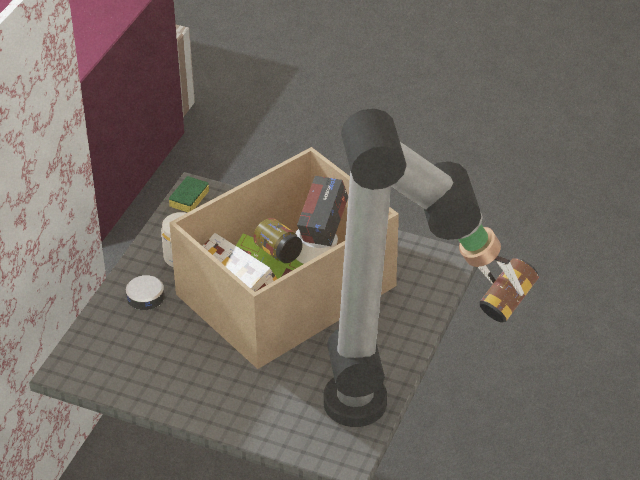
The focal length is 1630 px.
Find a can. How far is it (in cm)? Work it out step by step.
Location: (507, 293)
Opposite edges: (489, 316), (528, 263)
Size in pixels = √((528 − 489)² + (316 − 263)²) = 66 px
True size ≈ 13.2 cm
Distance from the camera = focal length × true size / size in pixels = 1630 × 13.2 / 66 = 326.0 cm
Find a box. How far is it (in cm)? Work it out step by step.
Location: (323, 210)
Opposite edges: (311, 242), (333, 179)
Size in pixels = √((333 − 311)² + (242 − 179)²) = 67 px
True size ≈ 14.7 cm
Distance from the camera = focal length × true size / size in pixels = 1630 × 14.7 / 67 = 357.6 cm
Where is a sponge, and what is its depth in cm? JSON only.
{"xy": [188, 194], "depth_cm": 390.5}
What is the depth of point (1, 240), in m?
3.801
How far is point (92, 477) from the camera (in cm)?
447.1
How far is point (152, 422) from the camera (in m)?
3.418
